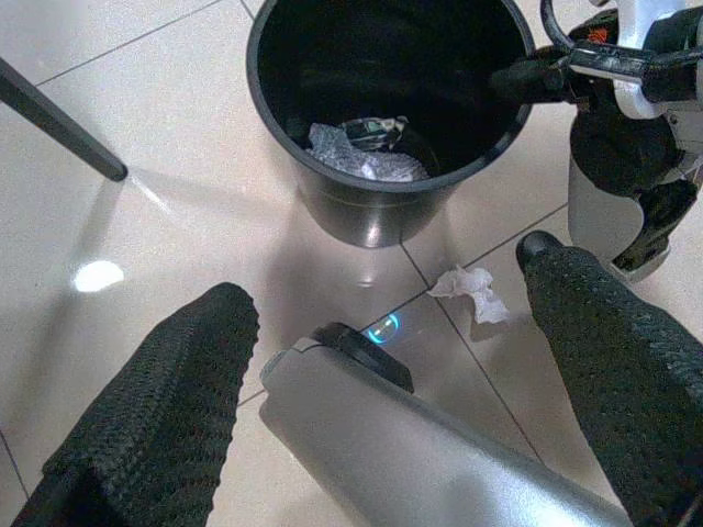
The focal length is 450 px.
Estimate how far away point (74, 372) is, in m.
0.55
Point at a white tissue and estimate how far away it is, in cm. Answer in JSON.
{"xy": [457, 282], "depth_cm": 58.9}
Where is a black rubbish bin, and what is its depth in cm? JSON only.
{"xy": [349, 65], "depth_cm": 52.9}
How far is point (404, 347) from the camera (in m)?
0.58
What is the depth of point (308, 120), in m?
0.56
